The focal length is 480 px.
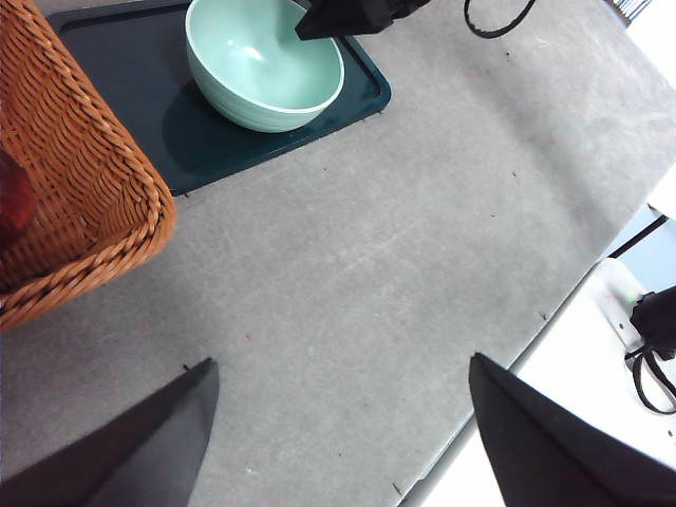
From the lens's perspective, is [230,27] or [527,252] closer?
[230,27]

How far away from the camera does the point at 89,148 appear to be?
0.277 metres

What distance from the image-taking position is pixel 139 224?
10.27 inches

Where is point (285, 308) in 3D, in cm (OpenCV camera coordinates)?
(-4.3, 3.9, 34.0)

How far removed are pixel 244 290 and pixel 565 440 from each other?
27.4 cm

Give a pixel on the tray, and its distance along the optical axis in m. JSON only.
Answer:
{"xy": [364, 89], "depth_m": 0.468}

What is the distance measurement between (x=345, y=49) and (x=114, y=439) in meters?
0.466

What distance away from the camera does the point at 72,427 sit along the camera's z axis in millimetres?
259

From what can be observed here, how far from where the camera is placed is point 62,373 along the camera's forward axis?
0.876 ft

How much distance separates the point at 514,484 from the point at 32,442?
253 millimetres

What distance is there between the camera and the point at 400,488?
12.74 inches

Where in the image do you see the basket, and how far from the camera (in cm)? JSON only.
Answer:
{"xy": [73, 160], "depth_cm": 28.6}

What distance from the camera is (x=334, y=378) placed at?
335 millimetres

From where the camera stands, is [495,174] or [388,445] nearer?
[388,445]

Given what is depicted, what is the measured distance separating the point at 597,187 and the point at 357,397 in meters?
0.422

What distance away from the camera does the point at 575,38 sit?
721 mm

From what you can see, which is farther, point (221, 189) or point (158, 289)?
point (221, 189)

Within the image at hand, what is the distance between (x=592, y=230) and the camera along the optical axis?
53.7 cm

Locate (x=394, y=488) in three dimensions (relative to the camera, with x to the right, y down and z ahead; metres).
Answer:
(0.032, 0.157, 0.322)
